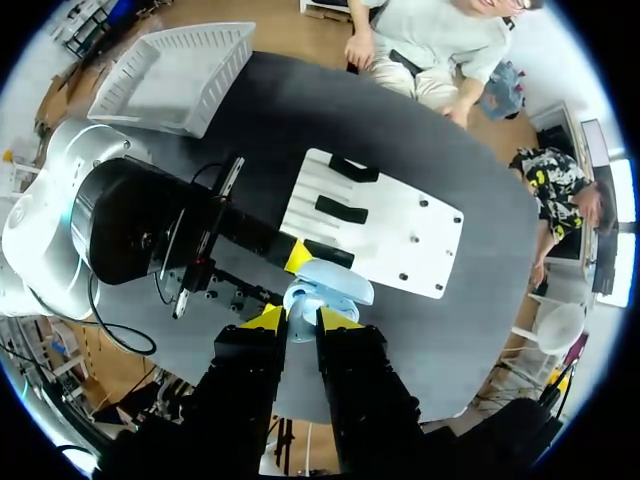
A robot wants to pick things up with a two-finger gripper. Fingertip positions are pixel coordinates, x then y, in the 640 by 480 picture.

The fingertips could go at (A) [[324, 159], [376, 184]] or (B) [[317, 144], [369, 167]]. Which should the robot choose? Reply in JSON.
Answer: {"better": "A", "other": "finger_hits_object"}

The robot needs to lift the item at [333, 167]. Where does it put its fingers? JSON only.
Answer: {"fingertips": [[346, 185], [354, 160]]}

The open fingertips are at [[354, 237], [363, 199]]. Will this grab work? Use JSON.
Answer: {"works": true}

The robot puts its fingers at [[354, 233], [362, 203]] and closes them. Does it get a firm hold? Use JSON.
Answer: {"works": true}

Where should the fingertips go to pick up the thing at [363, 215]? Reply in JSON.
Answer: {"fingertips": [[333, 226], [342, 197]]}

